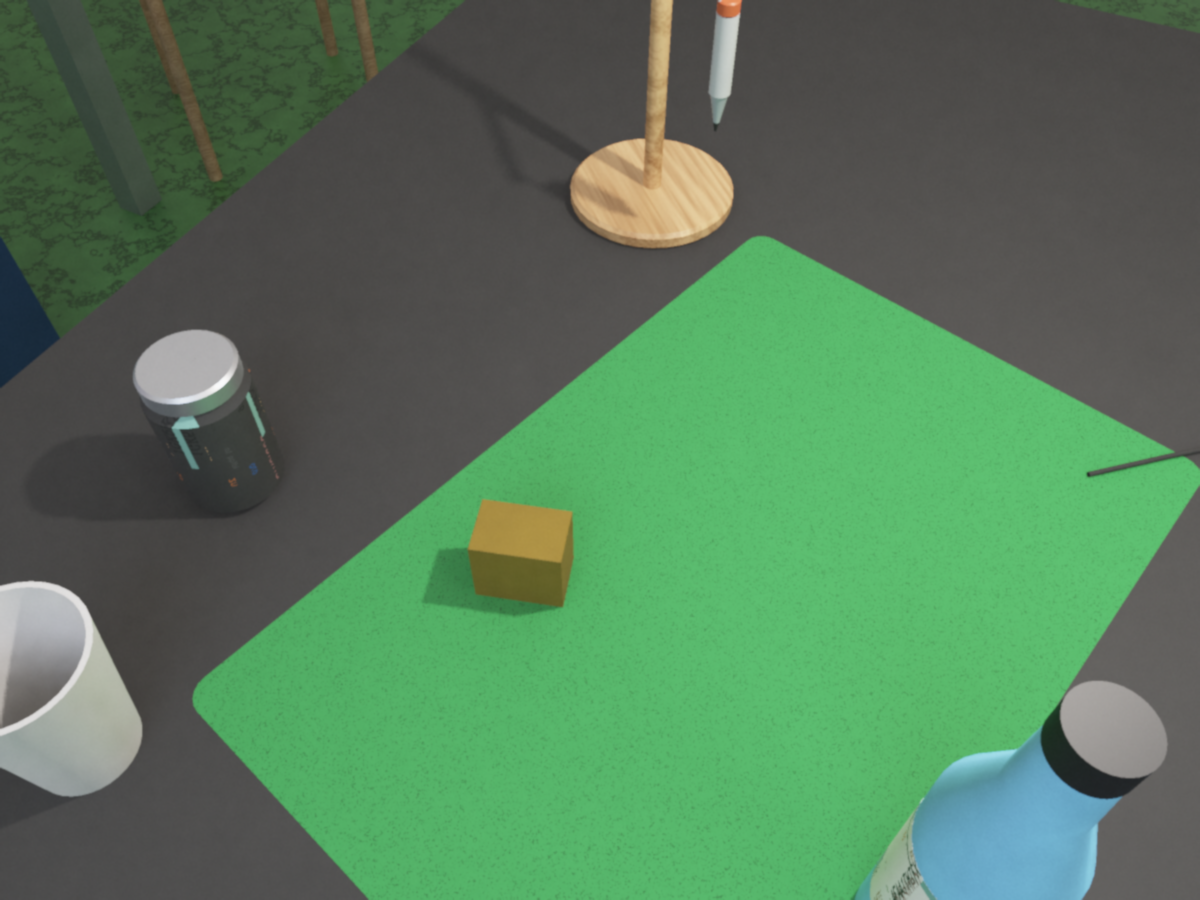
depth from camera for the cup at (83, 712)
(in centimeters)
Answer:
about 45.9 centimetres
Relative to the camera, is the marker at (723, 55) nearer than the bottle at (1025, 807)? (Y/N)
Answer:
N
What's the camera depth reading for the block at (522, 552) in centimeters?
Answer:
about 54.7 centimetres
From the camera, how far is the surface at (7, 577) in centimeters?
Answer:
about 59.2 centimetres
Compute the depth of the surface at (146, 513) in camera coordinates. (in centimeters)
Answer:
about 62.2 centimetres
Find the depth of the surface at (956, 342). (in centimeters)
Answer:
about 71.9 centimetres
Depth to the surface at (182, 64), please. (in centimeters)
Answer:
about 196.1 centimetres
